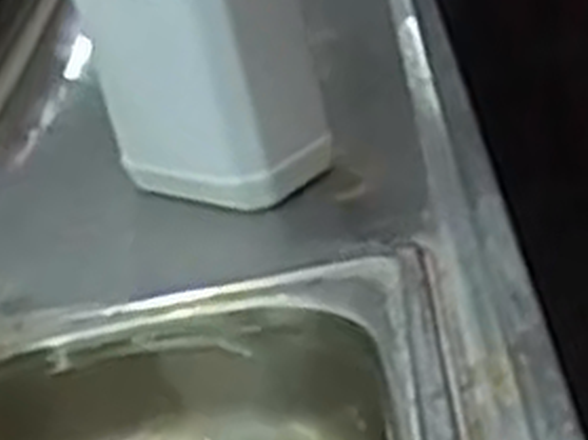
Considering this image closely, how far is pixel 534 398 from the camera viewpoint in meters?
0.657

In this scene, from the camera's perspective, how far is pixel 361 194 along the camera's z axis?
93.0 cm

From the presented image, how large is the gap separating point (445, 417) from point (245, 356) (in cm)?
18.2

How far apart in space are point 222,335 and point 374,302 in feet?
0.325

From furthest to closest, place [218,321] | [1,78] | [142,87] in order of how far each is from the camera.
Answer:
[1,78], [142,87], [218,321]

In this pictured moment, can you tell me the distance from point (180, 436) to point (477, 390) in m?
0.201

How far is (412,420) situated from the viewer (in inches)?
26.78

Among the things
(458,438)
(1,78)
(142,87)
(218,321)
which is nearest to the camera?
(458,438)

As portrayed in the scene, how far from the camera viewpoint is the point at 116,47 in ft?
3.160

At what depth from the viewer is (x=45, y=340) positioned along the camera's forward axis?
83.8 centimetres

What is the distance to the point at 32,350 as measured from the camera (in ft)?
2.729

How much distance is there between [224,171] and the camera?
3.115ft

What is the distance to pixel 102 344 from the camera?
0.821 metres

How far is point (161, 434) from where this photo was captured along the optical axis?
804 millimetres

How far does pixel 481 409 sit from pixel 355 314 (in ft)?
0.480

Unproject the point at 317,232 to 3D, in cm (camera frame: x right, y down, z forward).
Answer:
(1.7, 0.9, 94.5)

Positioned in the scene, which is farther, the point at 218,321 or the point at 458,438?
the point at 218,321

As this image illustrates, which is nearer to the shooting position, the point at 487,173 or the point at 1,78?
the point at 487,173

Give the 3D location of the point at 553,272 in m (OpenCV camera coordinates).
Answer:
(0.375, 0.076, 1.927)

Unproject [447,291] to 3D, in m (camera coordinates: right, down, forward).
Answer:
(0.091, 0.042, 0.788)

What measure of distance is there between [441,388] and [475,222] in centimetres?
18.4

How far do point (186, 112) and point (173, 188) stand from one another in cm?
8.2
